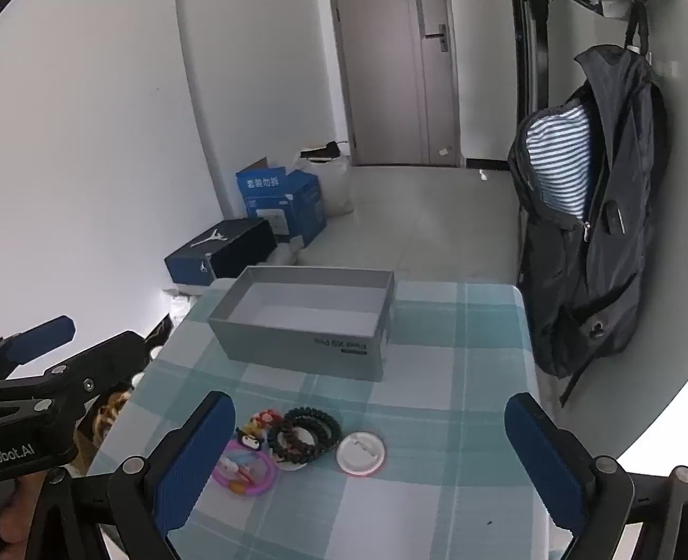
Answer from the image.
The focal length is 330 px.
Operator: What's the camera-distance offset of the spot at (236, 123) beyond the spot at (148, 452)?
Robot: 3.5 feet more distance.
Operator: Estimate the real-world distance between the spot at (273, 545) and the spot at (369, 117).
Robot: It's about 8.2 feet.
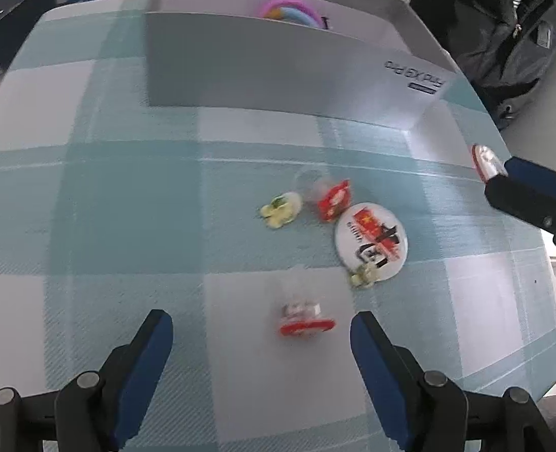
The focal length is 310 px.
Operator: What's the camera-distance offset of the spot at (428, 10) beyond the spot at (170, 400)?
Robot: 0.9 feet more distance.
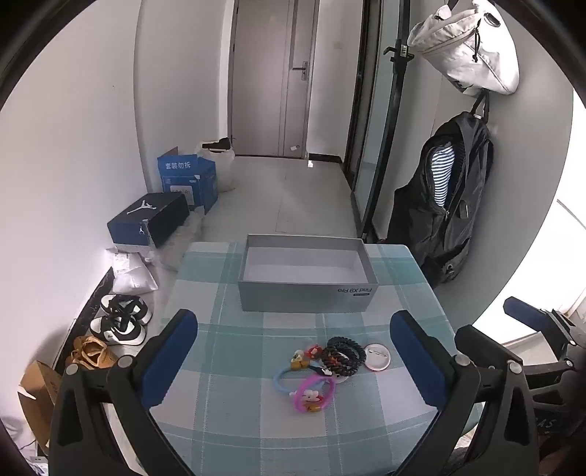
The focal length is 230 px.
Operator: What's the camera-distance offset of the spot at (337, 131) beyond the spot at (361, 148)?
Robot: 2.4 feet more distance.
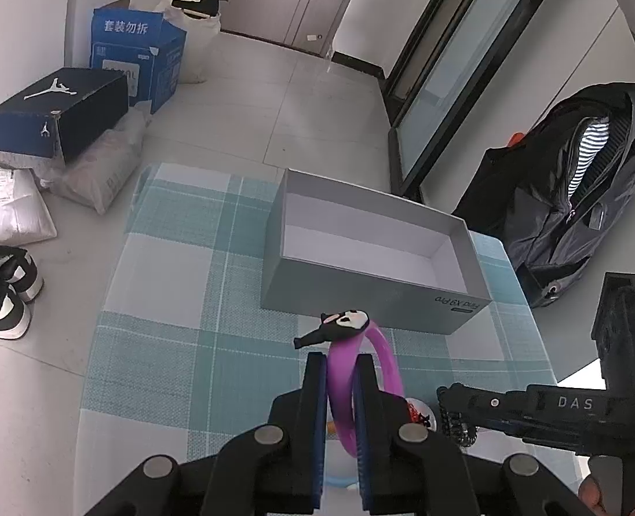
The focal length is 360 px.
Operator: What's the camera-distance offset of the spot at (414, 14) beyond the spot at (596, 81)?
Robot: 4.0 feet more distance.
